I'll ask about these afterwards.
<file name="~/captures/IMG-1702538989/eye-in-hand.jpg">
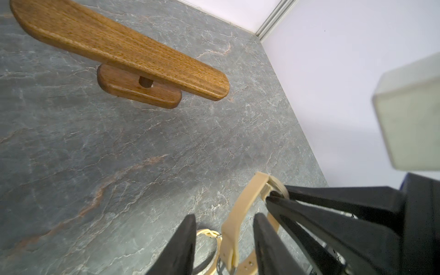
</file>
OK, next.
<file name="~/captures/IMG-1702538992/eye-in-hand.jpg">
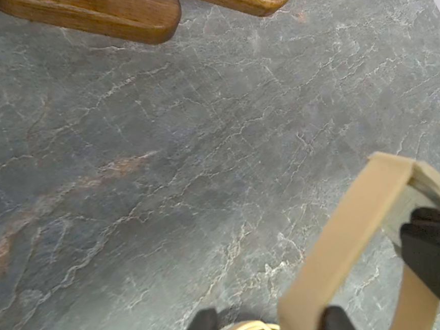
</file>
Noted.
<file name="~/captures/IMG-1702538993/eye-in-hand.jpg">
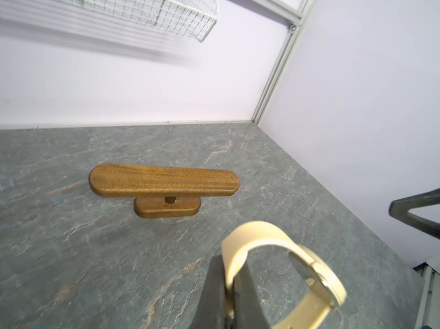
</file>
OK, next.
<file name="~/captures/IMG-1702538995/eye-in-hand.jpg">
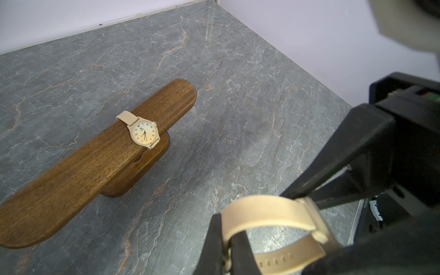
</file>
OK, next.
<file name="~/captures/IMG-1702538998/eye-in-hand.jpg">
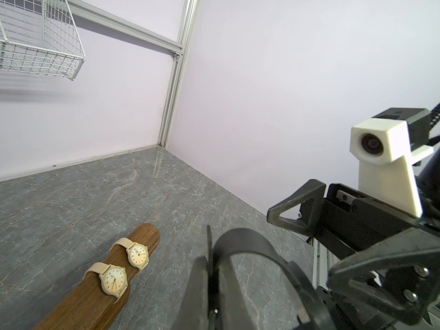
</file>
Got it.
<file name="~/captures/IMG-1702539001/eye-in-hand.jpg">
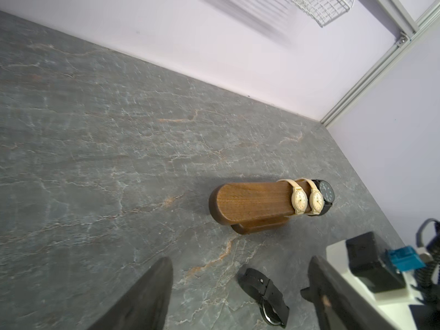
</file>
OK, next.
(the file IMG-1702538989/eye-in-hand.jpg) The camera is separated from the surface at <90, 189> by 187 millimeters.
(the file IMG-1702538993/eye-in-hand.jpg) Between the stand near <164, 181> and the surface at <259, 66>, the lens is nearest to the stand near <164, 181>.
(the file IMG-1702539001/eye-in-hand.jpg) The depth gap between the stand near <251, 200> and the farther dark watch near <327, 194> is 74 millimeters.
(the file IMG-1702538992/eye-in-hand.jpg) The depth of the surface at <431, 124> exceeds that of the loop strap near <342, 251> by 306 millimeters.
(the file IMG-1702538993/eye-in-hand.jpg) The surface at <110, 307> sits 246 millimeters from the camera.
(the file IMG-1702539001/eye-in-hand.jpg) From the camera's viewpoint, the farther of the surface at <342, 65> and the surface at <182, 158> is the surface at <342, 65>.
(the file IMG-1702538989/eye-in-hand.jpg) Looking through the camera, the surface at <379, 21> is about 444 millimeters away.
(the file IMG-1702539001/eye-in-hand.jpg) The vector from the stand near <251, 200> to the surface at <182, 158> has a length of 159 millimeters.
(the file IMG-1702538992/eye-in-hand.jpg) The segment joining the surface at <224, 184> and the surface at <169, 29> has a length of 119 millimeters.
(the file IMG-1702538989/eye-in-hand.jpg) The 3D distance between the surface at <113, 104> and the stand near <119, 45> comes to 86 millimeters.
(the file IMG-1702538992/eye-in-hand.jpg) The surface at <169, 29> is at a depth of 264 millimeters.
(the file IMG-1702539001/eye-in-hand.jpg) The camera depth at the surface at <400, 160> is 580 millimeters.
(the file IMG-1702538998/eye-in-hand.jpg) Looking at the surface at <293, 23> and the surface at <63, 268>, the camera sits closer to the surface at <63, 268>.
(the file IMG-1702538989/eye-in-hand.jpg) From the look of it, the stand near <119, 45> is 189 millimeters from the camera.
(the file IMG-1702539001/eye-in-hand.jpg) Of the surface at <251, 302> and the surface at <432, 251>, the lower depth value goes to the surface at <432, 251>.
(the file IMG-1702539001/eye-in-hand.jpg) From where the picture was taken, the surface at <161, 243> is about 253 millimeters away.
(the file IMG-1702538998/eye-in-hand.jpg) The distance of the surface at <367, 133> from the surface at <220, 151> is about 624 millimeters.
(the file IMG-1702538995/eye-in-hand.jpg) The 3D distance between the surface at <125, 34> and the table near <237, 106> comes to 344 millimeters.
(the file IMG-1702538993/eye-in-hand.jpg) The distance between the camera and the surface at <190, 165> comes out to 494 millimeters.
